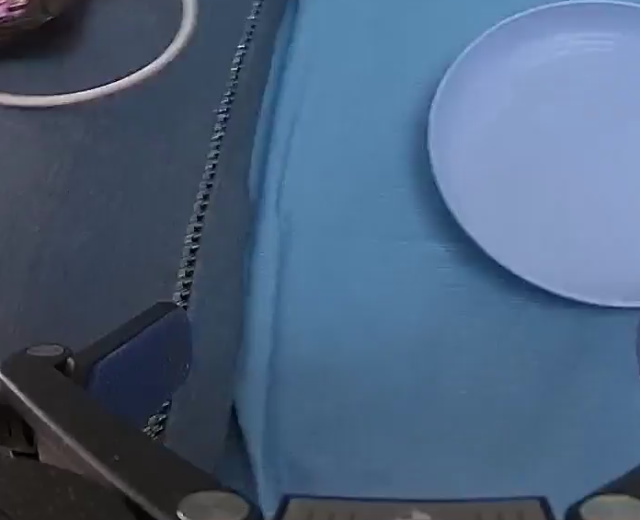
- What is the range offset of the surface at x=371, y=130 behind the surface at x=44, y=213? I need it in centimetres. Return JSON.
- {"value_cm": 13.7}
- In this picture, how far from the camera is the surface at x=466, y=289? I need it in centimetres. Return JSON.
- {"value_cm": 32.7}
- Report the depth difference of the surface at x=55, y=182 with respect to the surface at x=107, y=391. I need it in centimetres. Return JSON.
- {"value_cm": 13.7}
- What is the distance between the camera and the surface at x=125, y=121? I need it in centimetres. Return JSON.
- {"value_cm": 27.6}
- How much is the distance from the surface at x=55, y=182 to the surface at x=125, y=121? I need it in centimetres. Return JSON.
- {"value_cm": 4.5}
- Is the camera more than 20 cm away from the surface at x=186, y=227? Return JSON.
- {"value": true}
